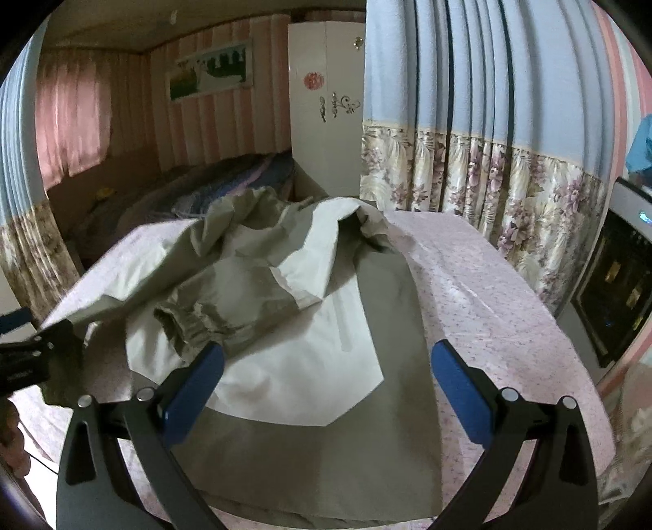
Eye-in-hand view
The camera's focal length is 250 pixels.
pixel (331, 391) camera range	0.23 m.
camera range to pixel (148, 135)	2.65 m.
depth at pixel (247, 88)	2.52 m.
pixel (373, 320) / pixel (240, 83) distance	3.48 m.
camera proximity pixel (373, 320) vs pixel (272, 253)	Pixel (373, 320).
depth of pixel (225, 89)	2.49 m.
